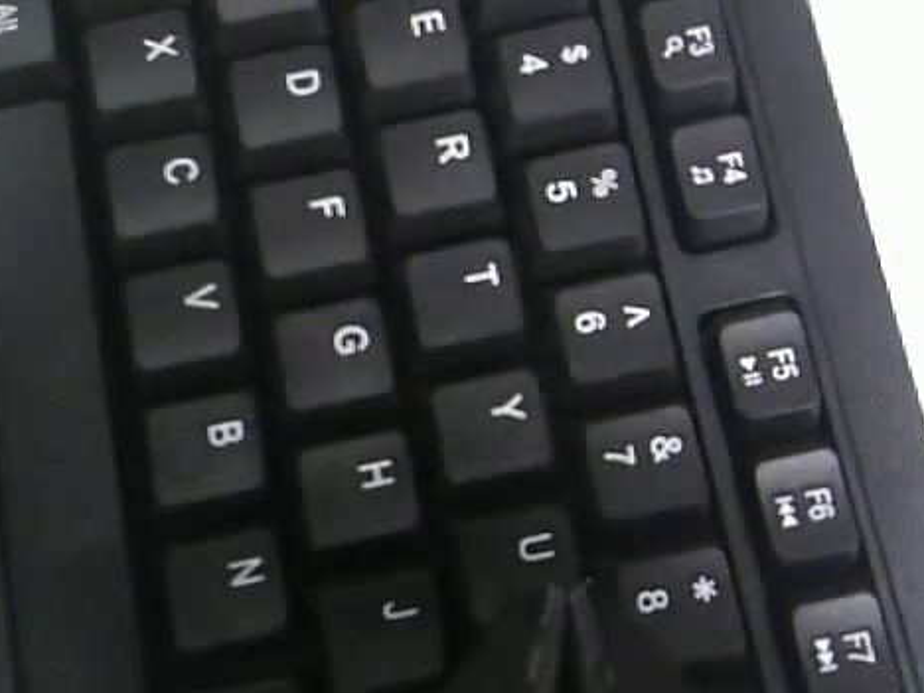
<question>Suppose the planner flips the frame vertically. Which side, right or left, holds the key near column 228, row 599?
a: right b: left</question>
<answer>b</answer>
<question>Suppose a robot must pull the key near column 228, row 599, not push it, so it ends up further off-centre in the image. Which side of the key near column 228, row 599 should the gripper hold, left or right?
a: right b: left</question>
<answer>b</answer>
